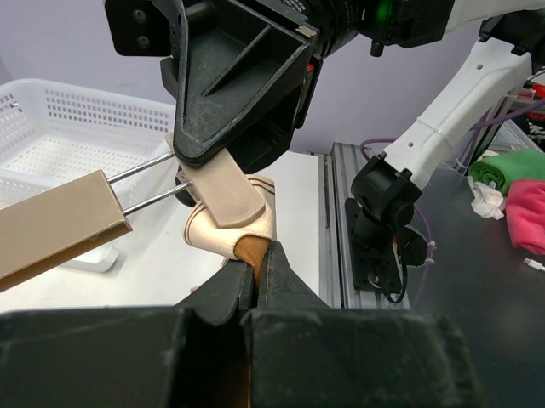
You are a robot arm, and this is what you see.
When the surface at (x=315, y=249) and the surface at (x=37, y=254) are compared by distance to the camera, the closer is the surface at (x=37, y=254).
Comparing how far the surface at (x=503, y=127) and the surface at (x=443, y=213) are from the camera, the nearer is the surface at (x=443, y=213).
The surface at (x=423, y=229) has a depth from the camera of 58 centimetres.
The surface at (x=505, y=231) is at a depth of 60 centimetres.
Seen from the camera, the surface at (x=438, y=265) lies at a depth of 53 centimetres.
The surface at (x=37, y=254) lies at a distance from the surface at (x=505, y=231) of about 70 centimetres.
